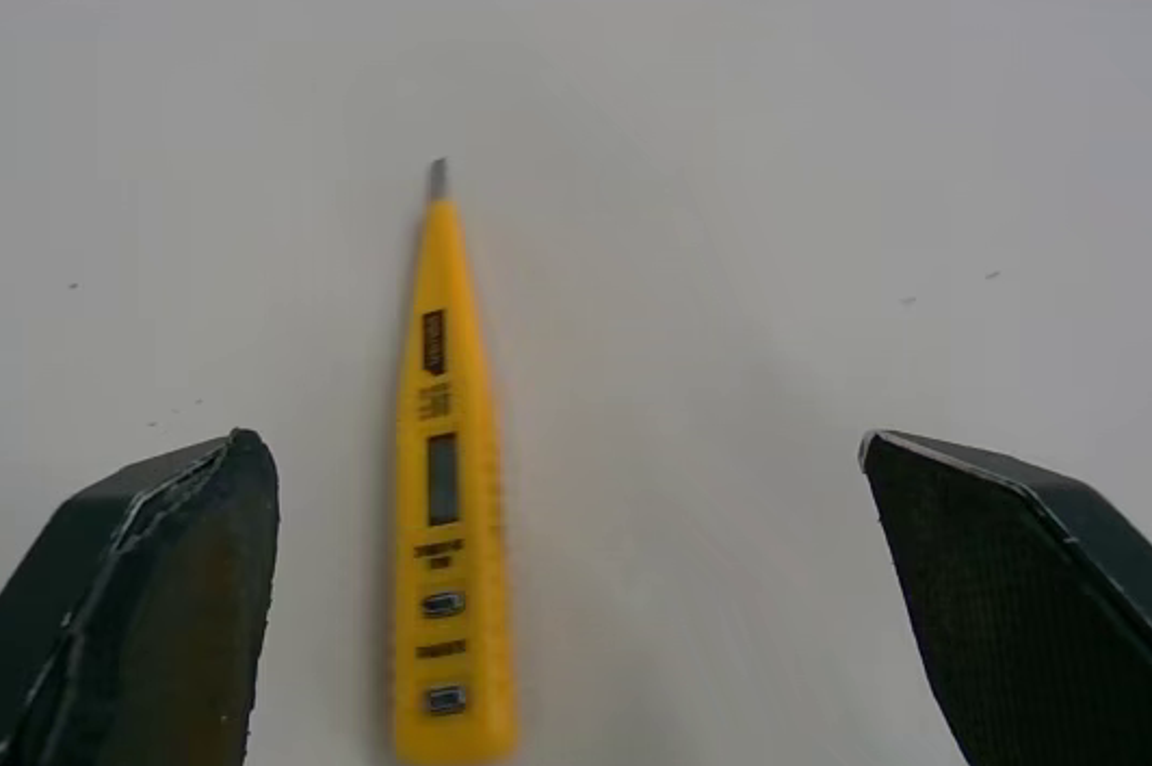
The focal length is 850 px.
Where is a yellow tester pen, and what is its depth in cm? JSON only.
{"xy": [455, 682], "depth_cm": 12.7}
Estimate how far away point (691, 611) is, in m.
0.14
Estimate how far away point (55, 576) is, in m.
0.06
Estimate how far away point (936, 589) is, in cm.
8.5
